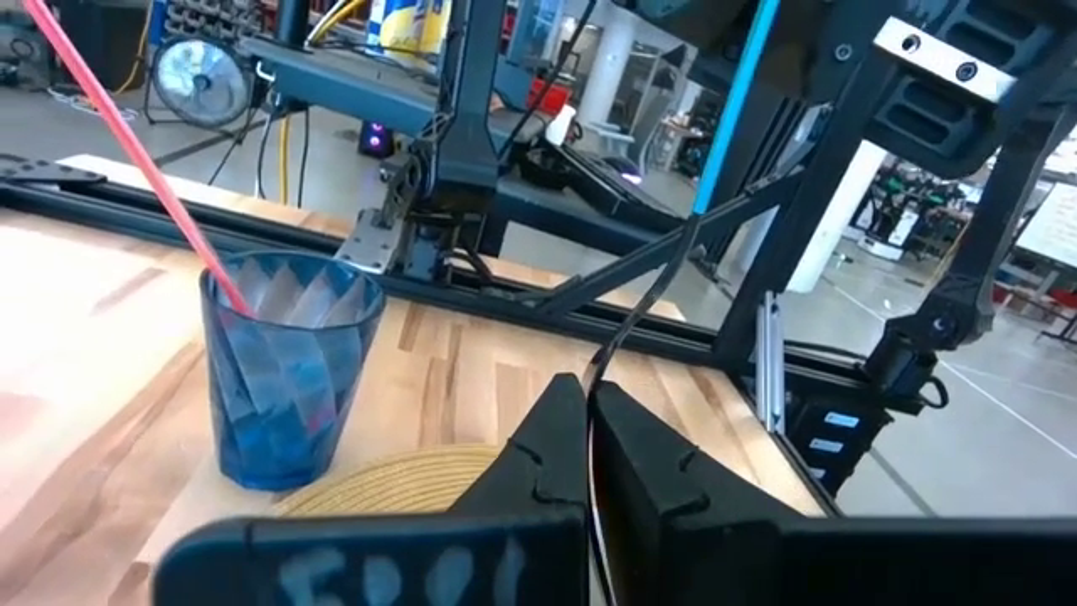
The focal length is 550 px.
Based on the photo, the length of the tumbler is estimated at 13.3 centimetres.
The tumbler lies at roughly 26.2 centimetres from the camera.
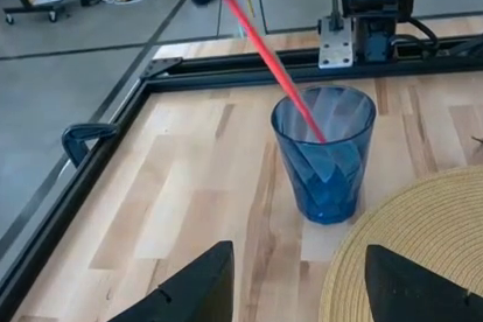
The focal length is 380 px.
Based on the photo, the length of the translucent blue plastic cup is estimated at 12.9 centimetres.
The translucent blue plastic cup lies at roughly 30.9 centimetres from the camera.
